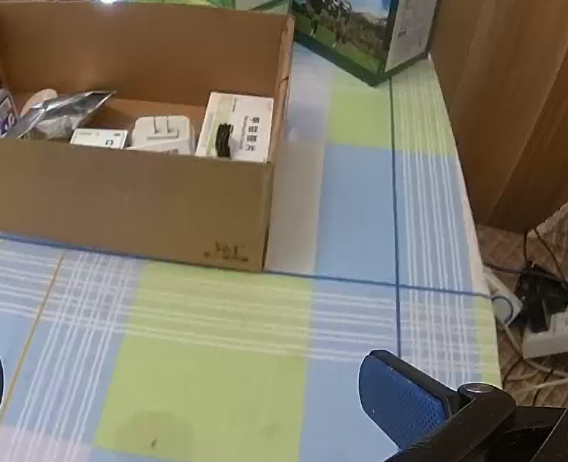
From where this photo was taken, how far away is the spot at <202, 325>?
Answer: 43.2 cm
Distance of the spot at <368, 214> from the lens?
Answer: 52.1 cm
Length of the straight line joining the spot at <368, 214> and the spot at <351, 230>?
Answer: 2.7 cm
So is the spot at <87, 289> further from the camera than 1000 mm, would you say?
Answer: no
